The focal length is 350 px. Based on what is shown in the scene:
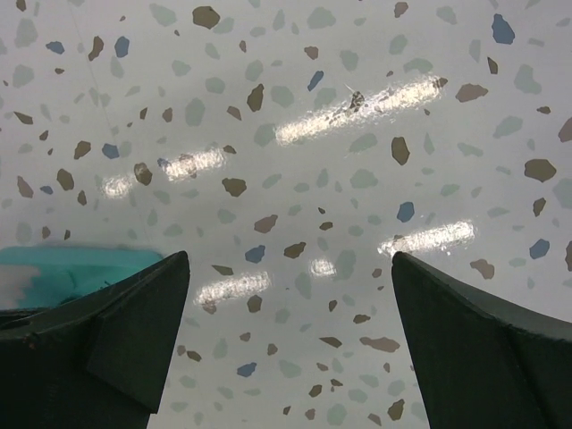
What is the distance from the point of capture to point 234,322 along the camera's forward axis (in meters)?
0.295

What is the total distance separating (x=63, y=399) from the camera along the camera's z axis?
6.9 centimetres

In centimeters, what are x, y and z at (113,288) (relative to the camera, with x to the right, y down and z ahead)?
(-5.3, 2.0, 10.3)

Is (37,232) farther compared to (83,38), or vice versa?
(37,232)

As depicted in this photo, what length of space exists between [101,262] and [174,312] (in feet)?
0.574

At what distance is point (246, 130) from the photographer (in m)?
0.269

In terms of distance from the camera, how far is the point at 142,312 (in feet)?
0.340

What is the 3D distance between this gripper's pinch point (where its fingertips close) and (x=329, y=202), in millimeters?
127

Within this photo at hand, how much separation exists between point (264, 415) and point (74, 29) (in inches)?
13.94

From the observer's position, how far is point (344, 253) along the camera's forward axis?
0.274m

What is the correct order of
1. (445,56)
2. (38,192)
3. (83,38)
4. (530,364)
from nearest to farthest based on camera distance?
(530,364) < (445,56) < (83,38) < (38,192)

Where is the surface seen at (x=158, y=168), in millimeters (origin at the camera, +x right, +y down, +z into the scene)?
(-108, -41, 283)

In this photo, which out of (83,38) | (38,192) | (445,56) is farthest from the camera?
(38,192)

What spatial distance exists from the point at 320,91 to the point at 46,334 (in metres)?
0.234

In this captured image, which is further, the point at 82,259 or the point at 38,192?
the point at 38,192

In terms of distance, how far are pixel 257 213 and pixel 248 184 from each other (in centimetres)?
2.4

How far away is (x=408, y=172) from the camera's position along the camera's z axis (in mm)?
258

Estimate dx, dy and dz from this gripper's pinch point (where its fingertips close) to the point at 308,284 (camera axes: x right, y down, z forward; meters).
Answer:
(0.014, 0.034, 0.132)

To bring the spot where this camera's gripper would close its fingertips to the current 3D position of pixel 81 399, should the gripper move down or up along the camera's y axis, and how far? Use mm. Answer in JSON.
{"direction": "down", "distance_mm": 21}

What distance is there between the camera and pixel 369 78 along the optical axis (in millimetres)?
252

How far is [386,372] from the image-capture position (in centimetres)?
28.5

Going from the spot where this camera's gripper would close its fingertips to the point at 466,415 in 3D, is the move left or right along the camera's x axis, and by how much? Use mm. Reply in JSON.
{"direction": "right", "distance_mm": 45}

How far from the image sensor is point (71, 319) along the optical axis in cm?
7.8

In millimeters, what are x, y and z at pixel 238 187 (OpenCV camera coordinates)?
(-43, -26, 277)

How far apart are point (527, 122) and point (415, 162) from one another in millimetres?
80

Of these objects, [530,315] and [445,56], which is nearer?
[530,315]

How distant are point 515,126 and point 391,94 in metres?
0.089
